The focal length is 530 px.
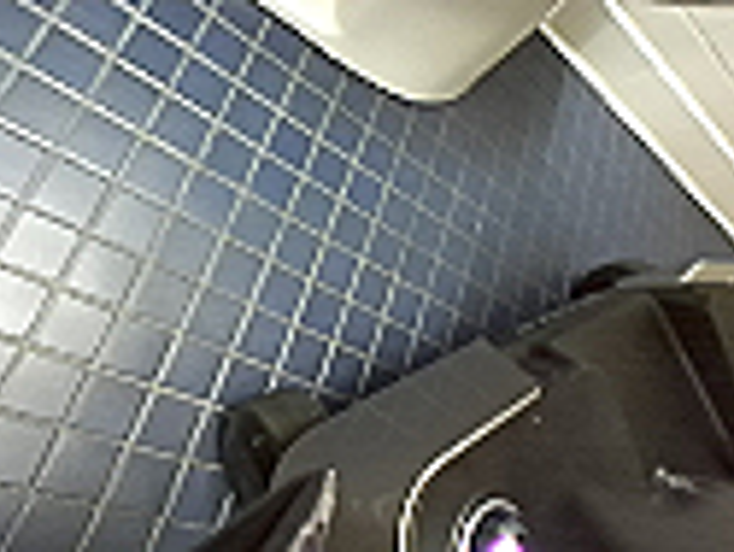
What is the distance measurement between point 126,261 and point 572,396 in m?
0.402

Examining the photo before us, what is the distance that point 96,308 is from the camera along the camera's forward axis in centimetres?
47.3

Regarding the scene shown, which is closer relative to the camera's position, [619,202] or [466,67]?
[466,67]

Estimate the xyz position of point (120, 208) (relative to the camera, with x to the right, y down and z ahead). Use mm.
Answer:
(-225, -62, 498)

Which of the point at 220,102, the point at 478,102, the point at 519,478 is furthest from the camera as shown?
the point at 478,102

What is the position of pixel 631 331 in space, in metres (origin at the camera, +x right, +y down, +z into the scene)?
(0.266, 0.056, 0.513)

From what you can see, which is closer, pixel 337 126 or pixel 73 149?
pixel 73 149

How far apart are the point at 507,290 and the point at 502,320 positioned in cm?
4.4

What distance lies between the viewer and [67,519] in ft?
1.411

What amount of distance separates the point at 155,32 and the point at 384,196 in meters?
0.293

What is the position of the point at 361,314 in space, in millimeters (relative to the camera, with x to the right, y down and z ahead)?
(-6, 44, 602)

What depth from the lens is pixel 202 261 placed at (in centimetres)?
52.6

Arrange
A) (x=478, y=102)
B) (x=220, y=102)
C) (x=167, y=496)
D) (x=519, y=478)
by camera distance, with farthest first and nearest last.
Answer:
(x=478, y=102)
(x=220, y=102)
(x=167, y=496)
(x=519, y=478)

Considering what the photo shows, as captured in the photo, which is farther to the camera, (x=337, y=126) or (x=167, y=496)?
(x=337, y=126)

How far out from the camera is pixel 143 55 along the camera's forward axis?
0.530m

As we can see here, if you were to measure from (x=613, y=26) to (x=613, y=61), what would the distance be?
0.069 meters

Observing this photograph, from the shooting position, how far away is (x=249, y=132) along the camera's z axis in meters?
0.576

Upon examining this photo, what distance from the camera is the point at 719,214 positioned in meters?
1.119

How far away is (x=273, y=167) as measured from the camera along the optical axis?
581 millimetres

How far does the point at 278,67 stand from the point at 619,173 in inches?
24.93

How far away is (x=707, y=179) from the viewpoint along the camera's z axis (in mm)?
1055

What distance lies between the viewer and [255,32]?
0.601 m

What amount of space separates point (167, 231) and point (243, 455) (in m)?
0.221
